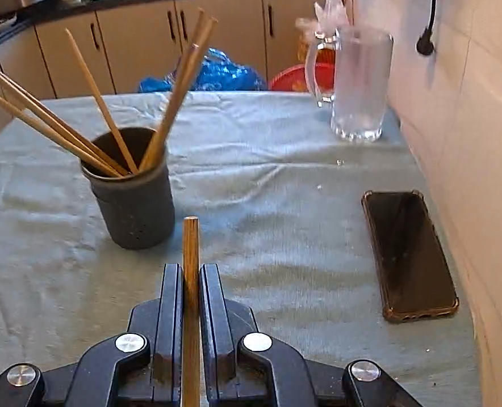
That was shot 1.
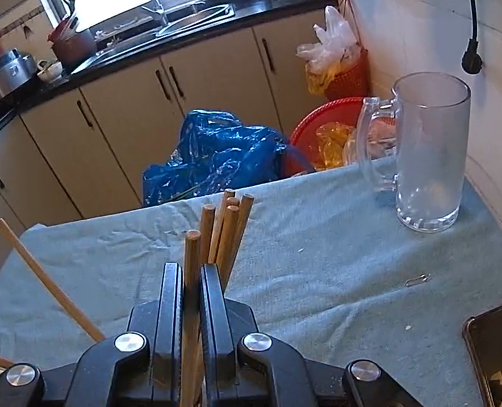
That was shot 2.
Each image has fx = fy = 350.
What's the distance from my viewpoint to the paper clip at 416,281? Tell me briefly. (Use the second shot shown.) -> Roughly 31.6 centimeters from the viewpoint.
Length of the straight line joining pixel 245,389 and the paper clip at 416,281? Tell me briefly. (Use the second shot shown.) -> 29.9 centimeters or so.
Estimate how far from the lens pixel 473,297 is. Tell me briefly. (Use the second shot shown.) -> About 28.2 centimeters from the camera.
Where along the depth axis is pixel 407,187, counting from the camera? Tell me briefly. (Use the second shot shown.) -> It's 35.3 centimeters away.
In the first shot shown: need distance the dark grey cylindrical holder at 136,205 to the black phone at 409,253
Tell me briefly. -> roughly 27.6 centimeters
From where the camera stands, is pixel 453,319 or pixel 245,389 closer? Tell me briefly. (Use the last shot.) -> Looks like pixel 245,389.
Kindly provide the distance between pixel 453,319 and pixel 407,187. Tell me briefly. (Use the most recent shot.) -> Somewhere around 14.8 centimeters.
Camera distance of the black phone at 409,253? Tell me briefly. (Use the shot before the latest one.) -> It's roughly 33.3 centimeters from the lens.
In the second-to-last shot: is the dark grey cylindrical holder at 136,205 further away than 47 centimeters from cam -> No.
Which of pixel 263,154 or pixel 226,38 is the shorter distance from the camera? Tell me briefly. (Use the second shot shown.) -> That would be pixel 263,154.
